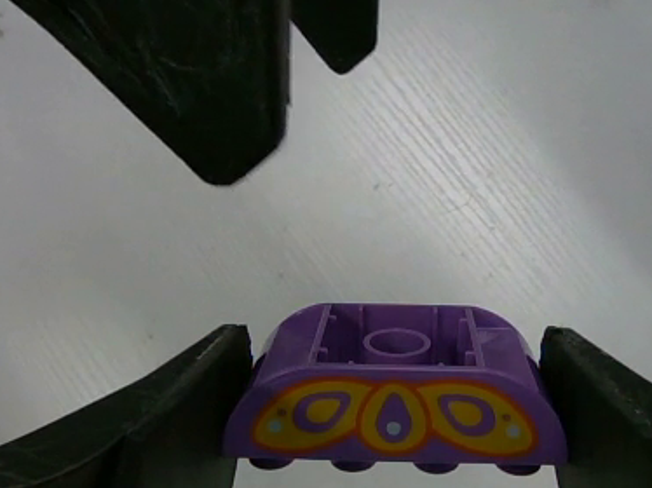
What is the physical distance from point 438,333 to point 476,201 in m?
0.220

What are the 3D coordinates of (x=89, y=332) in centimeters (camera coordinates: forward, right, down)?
(36.3, -12.0, 4.5)

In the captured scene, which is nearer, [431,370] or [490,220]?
[431,370]

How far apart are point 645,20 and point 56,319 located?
1.171 ft

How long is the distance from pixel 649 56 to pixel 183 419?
348 mm

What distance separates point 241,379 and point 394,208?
227mm

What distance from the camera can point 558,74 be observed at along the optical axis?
366 mm

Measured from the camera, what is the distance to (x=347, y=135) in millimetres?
373

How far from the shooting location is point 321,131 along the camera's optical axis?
1.234ft

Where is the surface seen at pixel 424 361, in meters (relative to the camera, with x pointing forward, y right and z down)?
(0.132, 0.019, 0.023)

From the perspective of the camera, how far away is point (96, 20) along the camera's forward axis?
8.4 centimetres

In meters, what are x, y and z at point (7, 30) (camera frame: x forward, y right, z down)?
(0.423, -0.187, -0.126)

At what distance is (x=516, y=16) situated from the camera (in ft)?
1.244

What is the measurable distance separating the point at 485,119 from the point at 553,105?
0.124ft

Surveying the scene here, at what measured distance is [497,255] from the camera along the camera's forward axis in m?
0.343

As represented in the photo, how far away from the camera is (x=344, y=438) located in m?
0.124

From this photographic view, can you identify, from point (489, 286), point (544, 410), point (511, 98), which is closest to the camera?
point (544, 410)

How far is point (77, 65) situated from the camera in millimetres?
410

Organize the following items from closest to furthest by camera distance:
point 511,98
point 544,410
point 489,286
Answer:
1. point 544,410
2. point 489,286
3. point 511,98

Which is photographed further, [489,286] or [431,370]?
[489,286]

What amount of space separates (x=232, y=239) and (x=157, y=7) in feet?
0.940

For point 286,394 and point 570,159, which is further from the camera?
point 570,159

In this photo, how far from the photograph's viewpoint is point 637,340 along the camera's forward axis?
32.1cm
